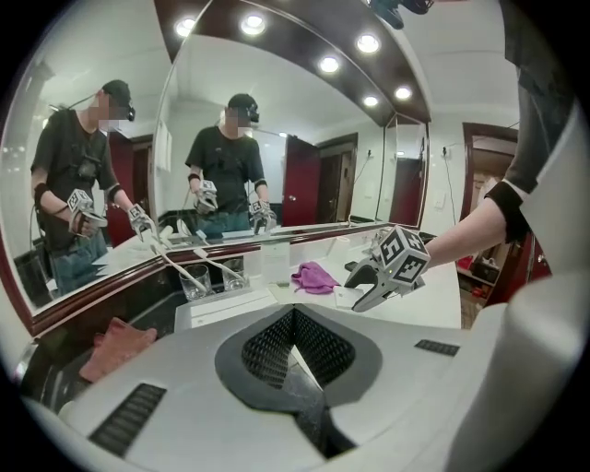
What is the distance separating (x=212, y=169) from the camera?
71.5cm

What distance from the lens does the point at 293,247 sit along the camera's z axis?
0.537 m

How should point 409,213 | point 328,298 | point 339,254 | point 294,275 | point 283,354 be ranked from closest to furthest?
point 283,354 < point 328,298 < point 294,275 < point 339,254 < point 409,213

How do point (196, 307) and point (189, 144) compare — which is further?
point (189, 144)

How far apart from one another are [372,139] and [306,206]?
1.284m

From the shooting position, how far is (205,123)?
130.6 centimetres

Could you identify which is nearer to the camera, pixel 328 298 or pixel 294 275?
pixel 328 298

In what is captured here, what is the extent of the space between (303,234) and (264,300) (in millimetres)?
327

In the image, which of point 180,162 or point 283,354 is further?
point 180,162

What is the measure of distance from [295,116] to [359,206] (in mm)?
1447

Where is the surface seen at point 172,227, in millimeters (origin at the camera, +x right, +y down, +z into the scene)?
(-1230, -59, 1201)

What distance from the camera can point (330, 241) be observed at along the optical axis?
25.78 inches

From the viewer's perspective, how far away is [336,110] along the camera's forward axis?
4.218ft

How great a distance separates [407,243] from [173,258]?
0.524 m

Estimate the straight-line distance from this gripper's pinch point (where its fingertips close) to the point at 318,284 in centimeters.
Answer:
34.3

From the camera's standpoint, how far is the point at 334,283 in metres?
0.437

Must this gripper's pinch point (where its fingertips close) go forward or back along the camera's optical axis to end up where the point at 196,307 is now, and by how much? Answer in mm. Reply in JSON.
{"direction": "forward", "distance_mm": 138}

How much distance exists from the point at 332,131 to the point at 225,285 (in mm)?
2308

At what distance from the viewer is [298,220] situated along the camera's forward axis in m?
2.092

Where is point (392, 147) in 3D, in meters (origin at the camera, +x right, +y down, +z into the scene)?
(1.088, -0.910, 1.151)

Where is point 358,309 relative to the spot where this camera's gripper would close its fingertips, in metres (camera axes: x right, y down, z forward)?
(0.140, 0.114, 0.154)

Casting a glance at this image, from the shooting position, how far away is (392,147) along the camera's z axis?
1146 millimetres

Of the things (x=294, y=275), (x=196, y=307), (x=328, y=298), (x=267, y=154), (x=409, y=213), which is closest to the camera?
(x=196, y=307)

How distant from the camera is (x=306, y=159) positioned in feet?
6.263

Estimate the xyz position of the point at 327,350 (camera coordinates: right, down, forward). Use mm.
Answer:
(21, 67, 63)

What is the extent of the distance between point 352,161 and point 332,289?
1728 mm

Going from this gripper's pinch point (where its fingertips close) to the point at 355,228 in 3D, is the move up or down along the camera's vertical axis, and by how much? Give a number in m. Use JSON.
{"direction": "up", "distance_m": 0.081}
